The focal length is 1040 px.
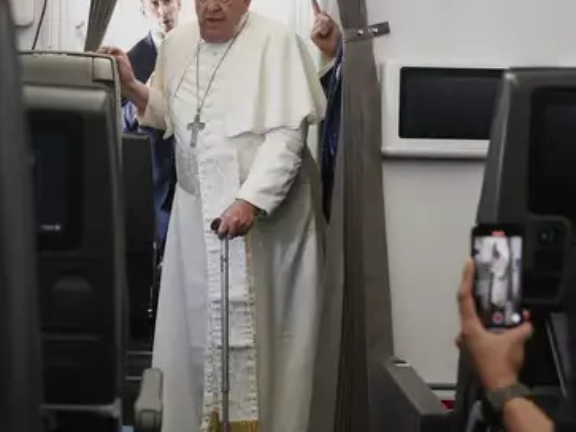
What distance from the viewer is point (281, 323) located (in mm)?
3354

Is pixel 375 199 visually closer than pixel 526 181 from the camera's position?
No

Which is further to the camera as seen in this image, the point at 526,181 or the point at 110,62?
the point at 110,62

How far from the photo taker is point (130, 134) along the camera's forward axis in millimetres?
3124

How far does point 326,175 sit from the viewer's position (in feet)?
11.3

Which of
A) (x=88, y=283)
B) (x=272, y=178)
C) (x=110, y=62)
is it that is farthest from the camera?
(x=272, y=178)

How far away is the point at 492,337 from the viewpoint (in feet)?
5.19

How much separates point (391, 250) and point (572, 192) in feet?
5.84

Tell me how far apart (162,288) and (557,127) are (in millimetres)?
1888

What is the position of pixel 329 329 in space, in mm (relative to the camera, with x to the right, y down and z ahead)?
(122, 338, 3124)

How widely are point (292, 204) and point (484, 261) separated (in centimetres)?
171

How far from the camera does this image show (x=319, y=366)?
315 cm

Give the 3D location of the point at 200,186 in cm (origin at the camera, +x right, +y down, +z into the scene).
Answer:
(-28, -9, 334)

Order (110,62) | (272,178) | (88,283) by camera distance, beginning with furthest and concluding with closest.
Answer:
(272,178) → (110,62) → (88,283)

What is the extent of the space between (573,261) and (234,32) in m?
2.35

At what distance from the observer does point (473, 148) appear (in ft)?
11.6

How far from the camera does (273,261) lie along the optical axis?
3335mm

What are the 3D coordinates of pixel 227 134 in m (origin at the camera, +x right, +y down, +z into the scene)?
(-0.19, -0.26, 3.33)

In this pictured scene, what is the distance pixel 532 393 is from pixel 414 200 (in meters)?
1.72

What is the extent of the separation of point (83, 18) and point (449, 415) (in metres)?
2.45

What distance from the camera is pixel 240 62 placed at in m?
3.39

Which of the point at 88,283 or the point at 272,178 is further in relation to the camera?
the point at 272,178

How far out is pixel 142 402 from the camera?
191 centimetres
